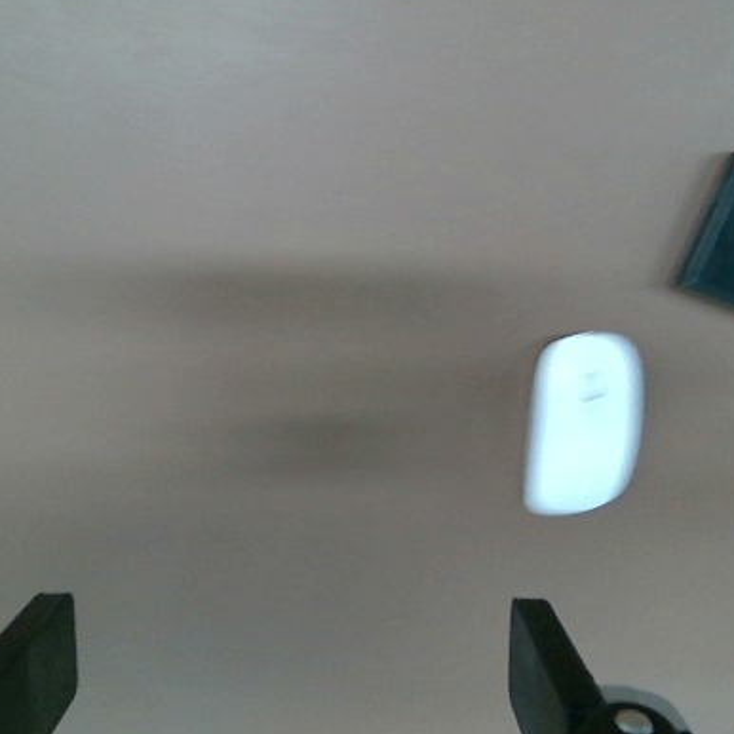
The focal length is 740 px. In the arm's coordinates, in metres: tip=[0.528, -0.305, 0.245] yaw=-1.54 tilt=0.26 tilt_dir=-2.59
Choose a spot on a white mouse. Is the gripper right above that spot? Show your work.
White mouse: at (586, 417)
Going straight down, the gripper lands at: (261, 311)
Gap right in the picture ≈ 0.187 m
Gap up in the picture ≈ -0.071 m
Picture right, in the arm's axes = (cos(yaw), sin(yaw)) = (cos(-1.54), sin(-1.54)) = (0.031, -1.000)
Picture up, in the arm's axes = (-sin(yaw), cos(yaw)) = (1.000, 0.031)
Move = gap right × picture right + gap up × picture up = 0.187 × (0.031, -1.000) + (-0.071) × (1.000, 0.031) = (-0.065, -0.189) m
New position = tip + move = (0.528, -0.305) + (-0.065, -0.189) = (0.463, -0.494) m
Distance to move = √((-0.065)² + (-0.189)²) = 0.200 m
Lined up (within 0.02 m)? 0.200 ≥ 0.02, so no
